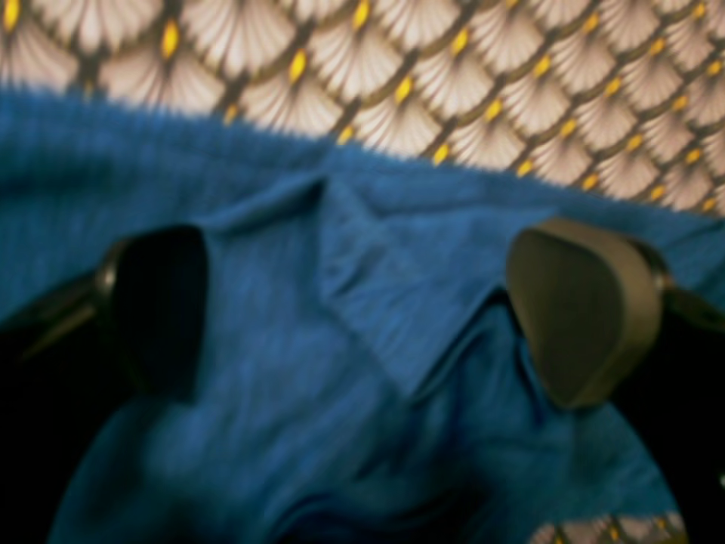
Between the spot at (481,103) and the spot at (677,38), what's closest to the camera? spot at (481,103)
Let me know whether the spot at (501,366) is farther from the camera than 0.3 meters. No.
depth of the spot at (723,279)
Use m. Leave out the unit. 0.189
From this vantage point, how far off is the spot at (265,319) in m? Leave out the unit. 0.125
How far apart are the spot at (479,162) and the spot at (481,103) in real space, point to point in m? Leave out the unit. 0.021
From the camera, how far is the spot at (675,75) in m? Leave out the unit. 0.178
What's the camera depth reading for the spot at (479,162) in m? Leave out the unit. 0.154
